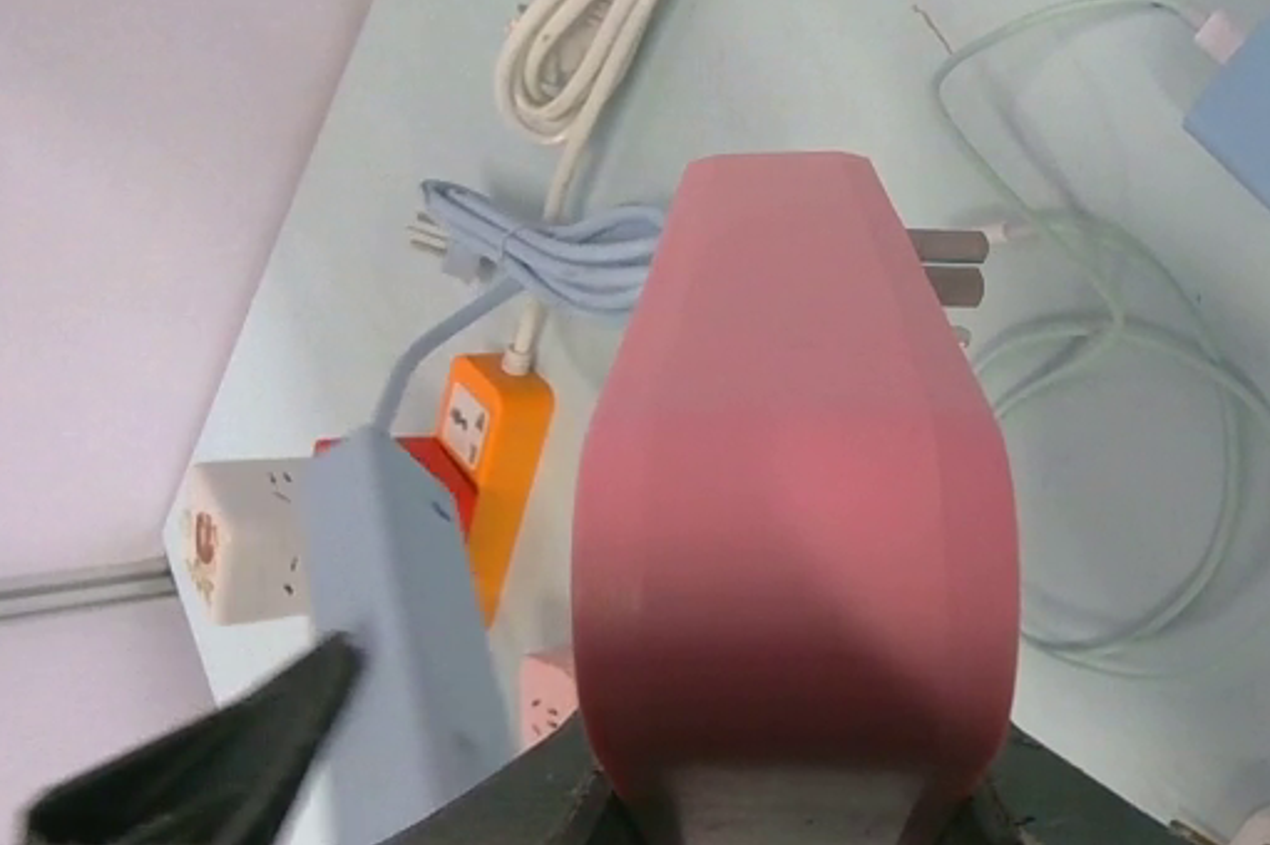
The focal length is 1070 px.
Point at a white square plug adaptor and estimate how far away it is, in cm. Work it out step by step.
Pixel: (242, 530)
Edges: (244, 461), (244, 622)
Size in pixels = 622 − 461 = 161 px
Physical size ≈ 7.1 cm
Distance from the camera = focal length × physical size / size in pixels = 1070 × 7.1 / 161 = 47.2 cm
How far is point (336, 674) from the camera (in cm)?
25.1
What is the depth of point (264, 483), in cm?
47.0
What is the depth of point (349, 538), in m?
0.28
